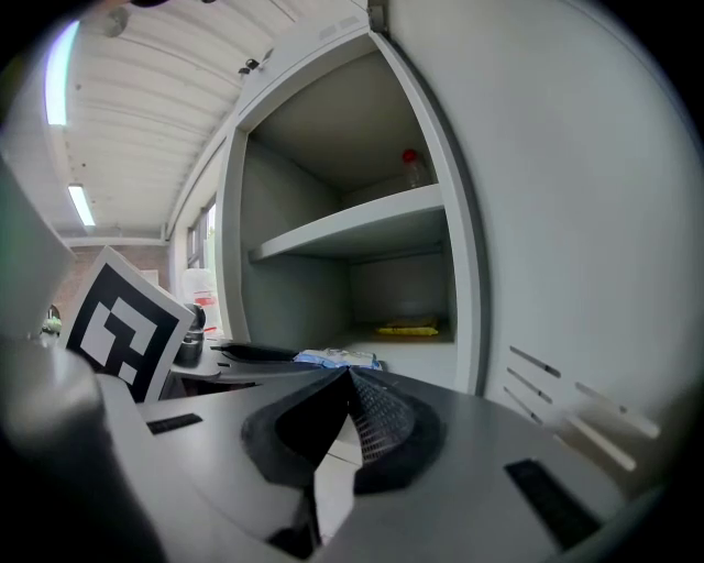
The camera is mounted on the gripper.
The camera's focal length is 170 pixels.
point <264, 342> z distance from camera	0.247 m.
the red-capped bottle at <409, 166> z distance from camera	0.331 m.
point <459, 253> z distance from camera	0.070 m.
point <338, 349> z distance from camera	0.336 m.
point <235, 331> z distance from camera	0.186 m.
